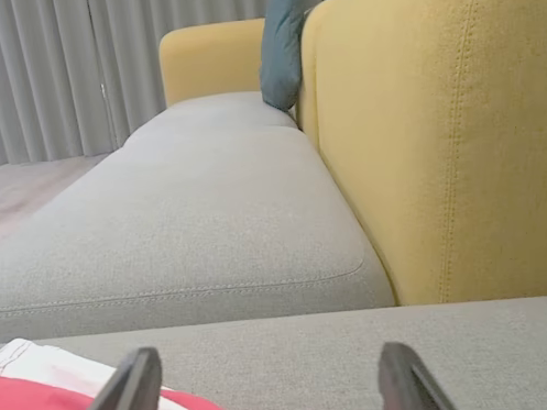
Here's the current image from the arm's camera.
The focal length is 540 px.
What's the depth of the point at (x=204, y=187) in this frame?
About 90.0 centimeters.
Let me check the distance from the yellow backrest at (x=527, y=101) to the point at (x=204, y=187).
About 52.7 centimeters.
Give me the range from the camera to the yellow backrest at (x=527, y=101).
About 49.5 centimeters.
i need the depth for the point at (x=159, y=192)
About 88.3 centimeters.
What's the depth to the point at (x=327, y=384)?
About 31.3 centimeters.
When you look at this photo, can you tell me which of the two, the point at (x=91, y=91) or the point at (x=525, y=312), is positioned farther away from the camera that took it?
The point at (x=91, y=91).
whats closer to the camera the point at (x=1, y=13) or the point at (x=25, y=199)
The point at (x=25, y=199).
